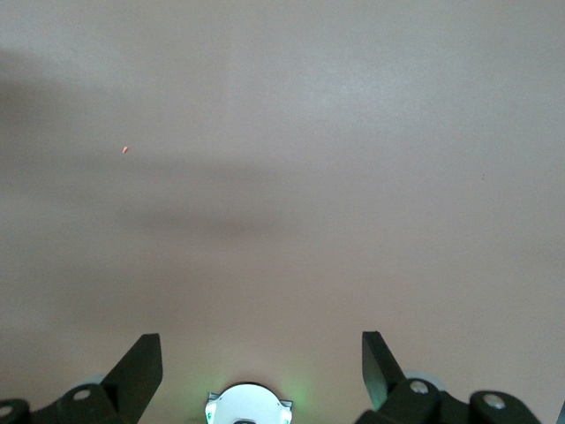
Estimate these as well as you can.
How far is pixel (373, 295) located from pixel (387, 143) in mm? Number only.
297

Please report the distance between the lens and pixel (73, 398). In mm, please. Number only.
101

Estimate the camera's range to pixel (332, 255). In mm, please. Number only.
661

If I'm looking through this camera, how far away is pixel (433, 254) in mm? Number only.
654

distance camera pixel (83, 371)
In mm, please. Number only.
749

